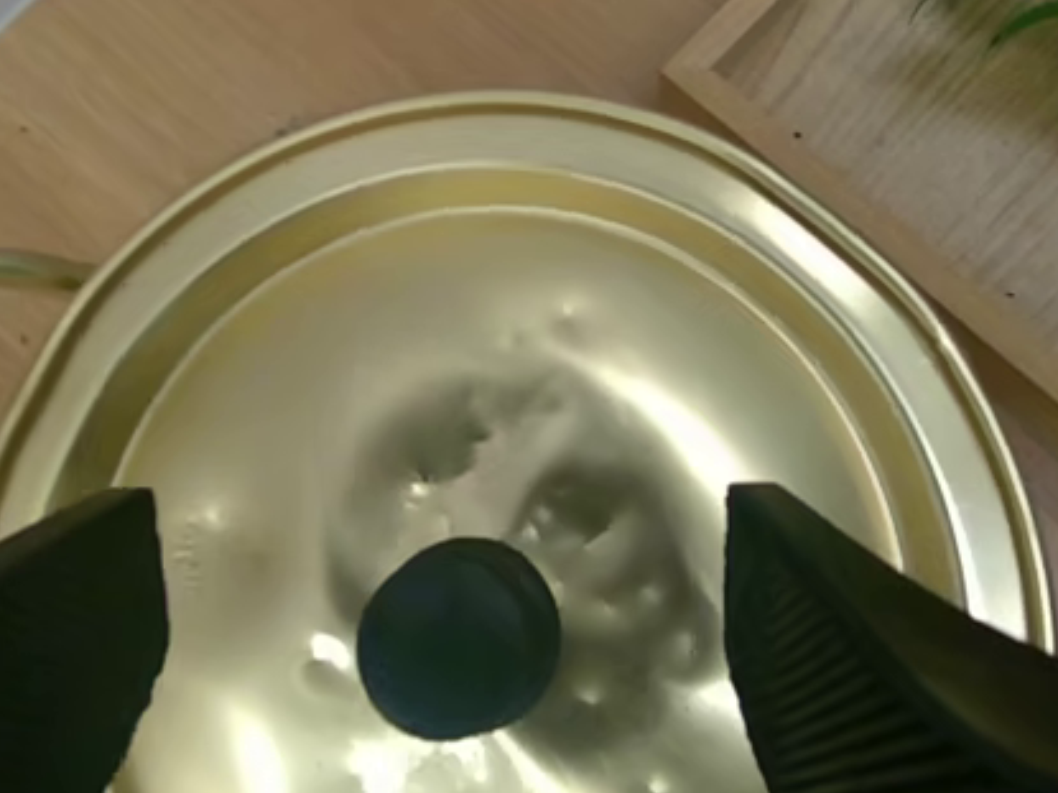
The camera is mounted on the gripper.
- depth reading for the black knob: 4.9 in
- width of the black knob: 1.2 in
